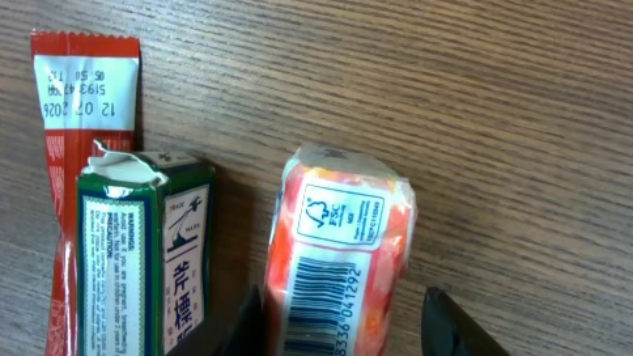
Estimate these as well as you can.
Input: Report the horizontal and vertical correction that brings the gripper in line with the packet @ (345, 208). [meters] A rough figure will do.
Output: In its own frame, the gripper should go toward the packet @ (345, 208) by 0.00 m right and 0.03 m up.
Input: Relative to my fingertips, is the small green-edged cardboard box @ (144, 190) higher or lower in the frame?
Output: In the frame, the small green-edged cardboard box @ (144, 190) appears higher than the fingertips.
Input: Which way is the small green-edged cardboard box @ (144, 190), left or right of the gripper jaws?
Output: To reach the small green-edged cardboard box @ (144, 190), the hand has to go left.
